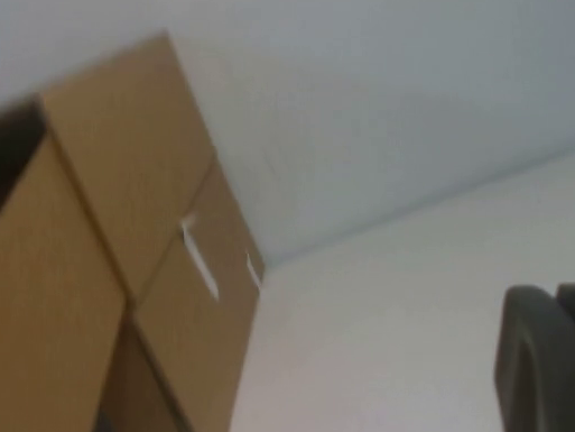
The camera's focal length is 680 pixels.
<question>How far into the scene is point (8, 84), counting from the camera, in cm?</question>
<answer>Estimated at 67.2 centimetres.</answer>
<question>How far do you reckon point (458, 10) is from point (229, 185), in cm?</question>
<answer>Roughly 28.3 centimetres.</answer>
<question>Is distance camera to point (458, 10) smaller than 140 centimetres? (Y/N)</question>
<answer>Y</answer>
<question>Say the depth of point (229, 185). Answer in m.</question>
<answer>0.705 metres or so.</answer>
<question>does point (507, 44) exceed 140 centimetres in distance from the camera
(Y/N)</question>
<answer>N</answer>
